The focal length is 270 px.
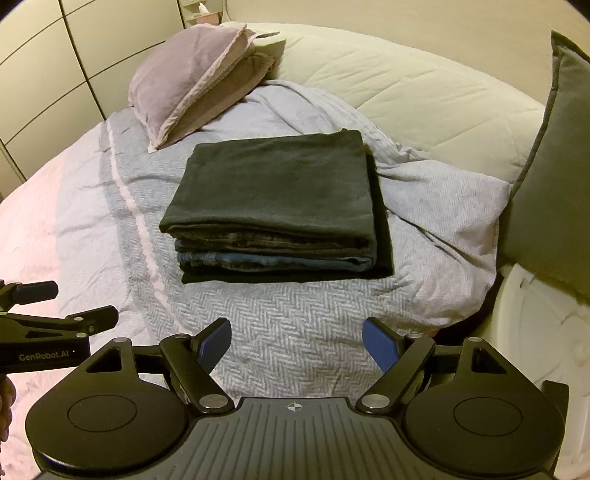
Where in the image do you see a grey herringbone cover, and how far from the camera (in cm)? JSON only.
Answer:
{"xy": [280, 318], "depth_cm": 35.5}

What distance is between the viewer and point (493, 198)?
1.074ft

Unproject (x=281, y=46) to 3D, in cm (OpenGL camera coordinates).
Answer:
(-1.8, 67.2, -69.9)

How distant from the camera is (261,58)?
2.427 feet

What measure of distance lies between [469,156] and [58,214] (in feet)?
3.681

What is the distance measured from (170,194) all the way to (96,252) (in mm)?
229

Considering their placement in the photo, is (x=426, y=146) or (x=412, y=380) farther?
(x=426, y=146)

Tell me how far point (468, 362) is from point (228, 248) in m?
0.360

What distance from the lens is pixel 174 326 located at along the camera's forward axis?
15.23 inches

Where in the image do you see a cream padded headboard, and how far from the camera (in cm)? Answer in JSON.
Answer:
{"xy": [406, 81], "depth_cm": 44.6}

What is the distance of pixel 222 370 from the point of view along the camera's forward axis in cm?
33.2

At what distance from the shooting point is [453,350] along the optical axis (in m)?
0.075

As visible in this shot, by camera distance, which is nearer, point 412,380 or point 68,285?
point 412,380

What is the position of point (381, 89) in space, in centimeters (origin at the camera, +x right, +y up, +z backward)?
(21.0, 35.8, -49.4)

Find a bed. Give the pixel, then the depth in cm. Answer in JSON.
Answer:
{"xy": [295, 343], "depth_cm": 33.6}

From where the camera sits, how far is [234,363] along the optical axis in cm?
33.3

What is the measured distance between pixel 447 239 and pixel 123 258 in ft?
1.993

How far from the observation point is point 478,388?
0.051 metres

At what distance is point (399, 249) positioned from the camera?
0.410m
